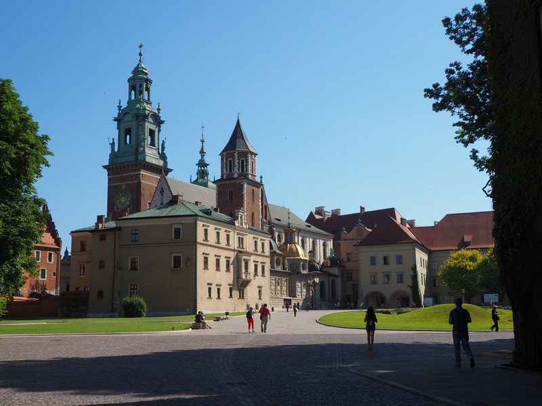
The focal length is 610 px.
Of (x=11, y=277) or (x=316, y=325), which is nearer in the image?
(x=11, y=277)

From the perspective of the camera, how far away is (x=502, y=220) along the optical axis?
16422 mm

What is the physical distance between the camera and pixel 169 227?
67.6 metres

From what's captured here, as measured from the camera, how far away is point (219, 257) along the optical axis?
2810 inches

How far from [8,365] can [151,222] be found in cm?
5069

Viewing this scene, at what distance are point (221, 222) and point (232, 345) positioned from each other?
4675 centimetres

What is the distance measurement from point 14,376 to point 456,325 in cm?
1132

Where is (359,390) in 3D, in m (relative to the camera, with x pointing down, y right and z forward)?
(3.80, 1.79, 12.34)

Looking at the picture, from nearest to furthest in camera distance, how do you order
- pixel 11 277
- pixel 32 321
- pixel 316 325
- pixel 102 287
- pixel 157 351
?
pixel 157 351 < pixel 11 277 < pixel 316 325 < pixel 32 321 < pixel 102 287

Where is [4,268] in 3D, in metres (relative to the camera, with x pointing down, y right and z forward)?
(3.68, -14.85, 34.00)

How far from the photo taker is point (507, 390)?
472 inches

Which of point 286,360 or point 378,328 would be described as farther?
point 378,328

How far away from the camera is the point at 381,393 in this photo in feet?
39.3

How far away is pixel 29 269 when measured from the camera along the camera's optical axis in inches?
1462

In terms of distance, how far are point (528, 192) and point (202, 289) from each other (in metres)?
54.0

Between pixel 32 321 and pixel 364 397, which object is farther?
pixel 32 321

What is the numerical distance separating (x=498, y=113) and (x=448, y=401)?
9.25 metres

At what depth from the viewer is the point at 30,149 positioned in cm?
3434

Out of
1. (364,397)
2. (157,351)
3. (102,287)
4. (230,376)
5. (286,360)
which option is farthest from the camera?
(102,287)

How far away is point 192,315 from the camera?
203ft

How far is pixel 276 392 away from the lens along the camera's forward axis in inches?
485

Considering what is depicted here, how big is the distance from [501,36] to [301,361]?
11016mm

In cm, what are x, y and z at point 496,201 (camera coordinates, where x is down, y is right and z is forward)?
(-3, 626, 1692)
